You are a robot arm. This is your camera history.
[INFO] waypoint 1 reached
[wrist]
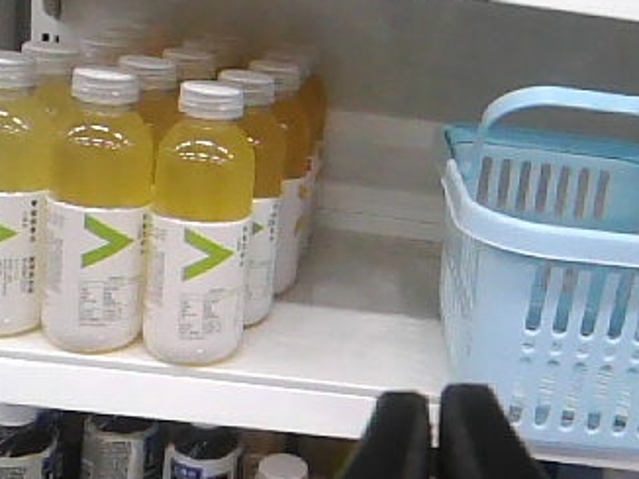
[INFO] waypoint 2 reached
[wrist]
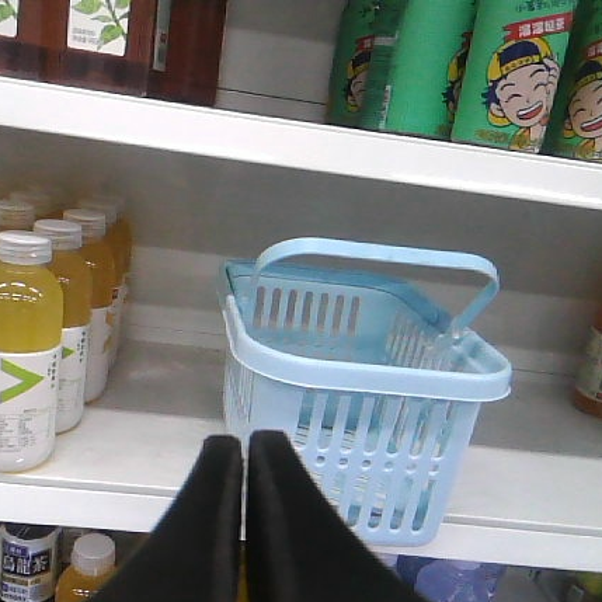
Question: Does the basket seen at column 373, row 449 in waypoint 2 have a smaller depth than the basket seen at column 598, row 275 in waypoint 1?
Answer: Yes.

